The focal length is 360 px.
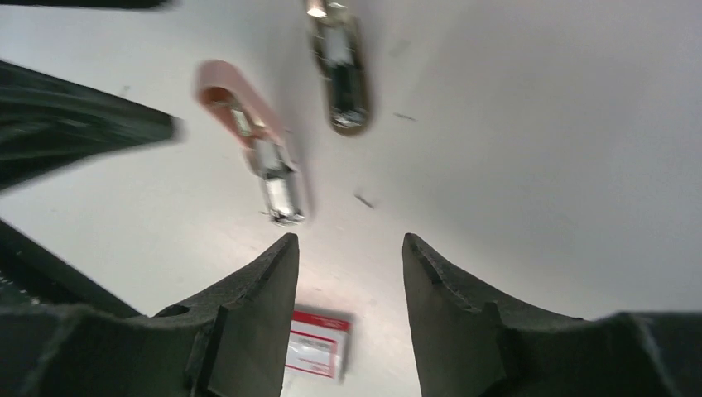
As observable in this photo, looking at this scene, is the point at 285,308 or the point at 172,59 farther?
the point at 172,59

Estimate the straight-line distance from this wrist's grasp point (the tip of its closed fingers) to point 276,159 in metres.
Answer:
0.089

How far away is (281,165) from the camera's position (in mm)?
217

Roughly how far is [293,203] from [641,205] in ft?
0.655

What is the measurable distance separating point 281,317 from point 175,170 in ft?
0.587

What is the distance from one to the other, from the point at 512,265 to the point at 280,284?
153 mm

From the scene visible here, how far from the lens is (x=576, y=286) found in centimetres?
20.2

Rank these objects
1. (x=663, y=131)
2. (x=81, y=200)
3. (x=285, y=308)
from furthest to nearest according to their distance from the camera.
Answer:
1. (x=81, y=200)
2. (x=663, y=131)
3. (x=285, y=308)

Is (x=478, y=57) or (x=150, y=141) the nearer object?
(x=150, y=141)

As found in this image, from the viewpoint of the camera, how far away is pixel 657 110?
0.189 m

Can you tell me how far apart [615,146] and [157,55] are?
0.293 meters

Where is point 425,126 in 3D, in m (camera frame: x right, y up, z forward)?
(0.042, 0.043, 0.213)

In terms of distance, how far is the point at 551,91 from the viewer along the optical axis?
19.8 centimetres

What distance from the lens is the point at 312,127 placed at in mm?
226

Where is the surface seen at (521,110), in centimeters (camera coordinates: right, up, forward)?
(9.5, 5.0, 20.1)

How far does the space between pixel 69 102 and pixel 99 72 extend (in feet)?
0.627

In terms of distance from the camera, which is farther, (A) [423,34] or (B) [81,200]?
(B) [81,200]

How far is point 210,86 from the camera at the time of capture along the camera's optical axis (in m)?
0.163

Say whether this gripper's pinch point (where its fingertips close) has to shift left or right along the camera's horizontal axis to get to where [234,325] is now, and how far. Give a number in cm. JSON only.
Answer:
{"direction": "left", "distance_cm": 2.1}

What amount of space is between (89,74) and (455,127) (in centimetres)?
26.1

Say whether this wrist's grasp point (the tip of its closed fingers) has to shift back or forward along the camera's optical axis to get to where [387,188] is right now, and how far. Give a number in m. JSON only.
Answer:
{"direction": "forward", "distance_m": 0.070}

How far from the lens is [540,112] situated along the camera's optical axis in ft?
0.655

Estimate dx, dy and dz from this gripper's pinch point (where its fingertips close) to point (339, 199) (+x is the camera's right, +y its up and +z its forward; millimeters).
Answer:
(-7, 17, 76)

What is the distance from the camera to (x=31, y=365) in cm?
3.1

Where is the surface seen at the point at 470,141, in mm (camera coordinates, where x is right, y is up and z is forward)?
(68, 33, 208)

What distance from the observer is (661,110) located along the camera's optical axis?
7.41 inches

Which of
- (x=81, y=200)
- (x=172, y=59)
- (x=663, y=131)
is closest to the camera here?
(x=663, y=131)
